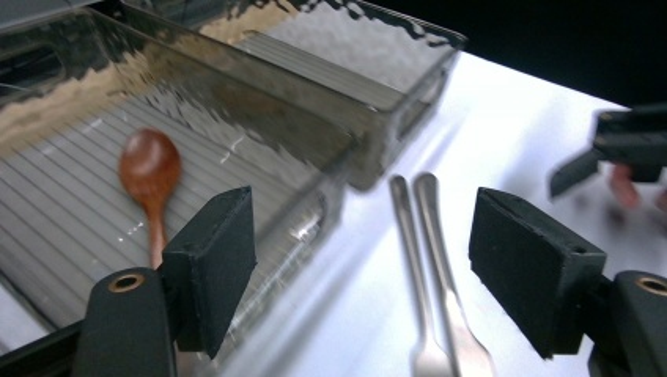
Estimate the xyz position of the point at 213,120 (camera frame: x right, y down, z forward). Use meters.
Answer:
(-0.096, -0.055, 0.273)

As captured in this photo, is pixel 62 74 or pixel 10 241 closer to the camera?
pixel 10 241

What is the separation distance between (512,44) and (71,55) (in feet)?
2.520

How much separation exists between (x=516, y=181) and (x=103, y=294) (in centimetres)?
30.5

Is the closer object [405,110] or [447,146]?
[405,110]

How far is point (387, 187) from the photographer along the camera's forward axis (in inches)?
10.74

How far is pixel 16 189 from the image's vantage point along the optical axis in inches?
9.46

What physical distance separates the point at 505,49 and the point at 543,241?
803 millimetres

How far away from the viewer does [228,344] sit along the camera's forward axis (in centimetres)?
17.6

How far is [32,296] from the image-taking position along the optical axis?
0.194m

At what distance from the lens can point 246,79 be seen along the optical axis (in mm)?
249

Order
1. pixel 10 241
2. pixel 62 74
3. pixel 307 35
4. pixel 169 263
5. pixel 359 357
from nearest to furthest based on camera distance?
pixel 169 263 → pixel 359 357 → pixel 10 241 → pixel 62 74 → pixel 307 35

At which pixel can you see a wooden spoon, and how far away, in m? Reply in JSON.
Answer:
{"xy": [148, 167], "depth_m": 0.239}

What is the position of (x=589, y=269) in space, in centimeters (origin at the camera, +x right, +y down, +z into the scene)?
(5.0, 1.6, 6.6)

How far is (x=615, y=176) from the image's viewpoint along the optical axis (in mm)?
238

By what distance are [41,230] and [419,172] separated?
0.899 feet

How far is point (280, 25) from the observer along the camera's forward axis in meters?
0.399

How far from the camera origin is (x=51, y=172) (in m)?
0.252
